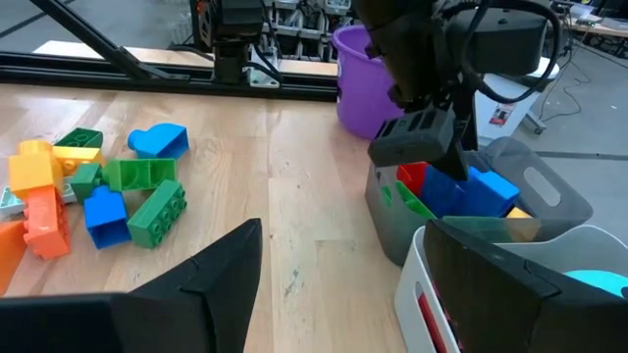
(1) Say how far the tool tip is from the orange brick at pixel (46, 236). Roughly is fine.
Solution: around 28 centimeters
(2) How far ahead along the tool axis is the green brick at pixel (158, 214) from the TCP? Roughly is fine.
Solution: around 17 centimeters
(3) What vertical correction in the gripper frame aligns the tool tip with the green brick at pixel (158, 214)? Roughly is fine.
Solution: down: 8 centimeters
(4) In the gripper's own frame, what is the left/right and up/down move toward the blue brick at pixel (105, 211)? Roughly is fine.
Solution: left: 20 centimeters, down: 7 centimeters
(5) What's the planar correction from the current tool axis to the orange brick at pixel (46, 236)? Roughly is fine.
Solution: left: 23 centimeters, down: 8 centimeters
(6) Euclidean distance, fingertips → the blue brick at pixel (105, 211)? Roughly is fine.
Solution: around 26 centimeters
